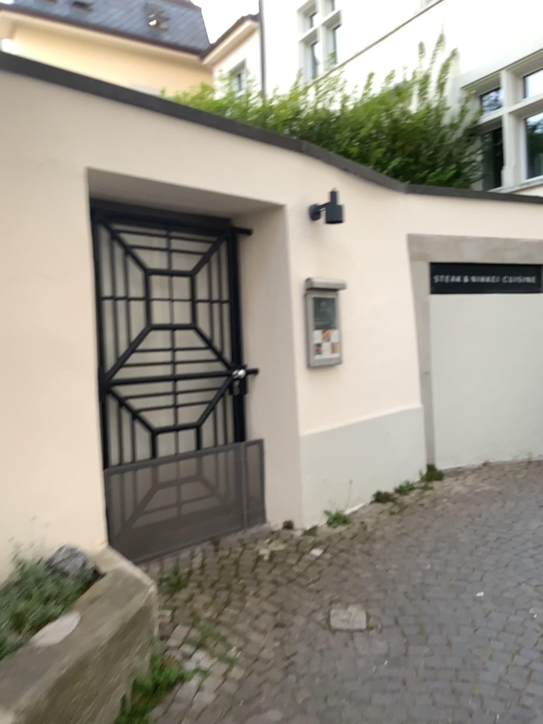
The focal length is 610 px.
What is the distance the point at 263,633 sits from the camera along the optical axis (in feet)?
8.98

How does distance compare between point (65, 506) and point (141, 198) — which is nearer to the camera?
point (65, 506)

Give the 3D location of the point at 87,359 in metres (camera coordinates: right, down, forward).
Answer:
(-0.89, 0.00, 2.93)

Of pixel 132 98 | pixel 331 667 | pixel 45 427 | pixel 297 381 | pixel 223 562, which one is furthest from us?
pixel 297 381

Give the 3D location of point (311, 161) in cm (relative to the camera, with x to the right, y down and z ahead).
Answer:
(26, -136, 418)

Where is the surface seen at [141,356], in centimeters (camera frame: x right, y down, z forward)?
(-79, -2, 366)

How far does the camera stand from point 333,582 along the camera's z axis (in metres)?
3.22

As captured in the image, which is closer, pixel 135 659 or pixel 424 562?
pixel 135 659

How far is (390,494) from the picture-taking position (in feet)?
15.2

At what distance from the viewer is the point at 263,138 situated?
149 inches

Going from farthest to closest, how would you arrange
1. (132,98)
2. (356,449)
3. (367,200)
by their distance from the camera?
1. (367,200)
2. (356,449)
3. (132,98)

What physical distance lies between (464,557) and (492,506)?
0.99 meters

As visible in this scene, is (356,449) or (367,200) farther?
(367,200)

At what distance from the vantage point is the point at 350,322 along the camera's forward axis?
4.54 meters

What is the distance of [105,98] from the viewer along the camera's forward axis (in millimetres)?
2965

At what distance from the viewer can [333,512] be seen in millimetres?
4188

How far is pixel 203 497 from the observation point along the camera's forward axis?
3822mm

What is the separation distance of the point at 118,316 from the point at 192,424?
0.84m

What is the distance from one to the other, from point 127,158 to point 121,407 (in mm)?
1382

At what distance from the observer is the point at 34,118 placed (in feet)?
8.89

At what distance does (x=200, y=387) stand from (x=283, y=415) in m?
0.57

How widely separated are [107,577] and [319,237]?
2.67 meters

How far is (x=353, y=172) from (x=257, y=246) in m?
1.19
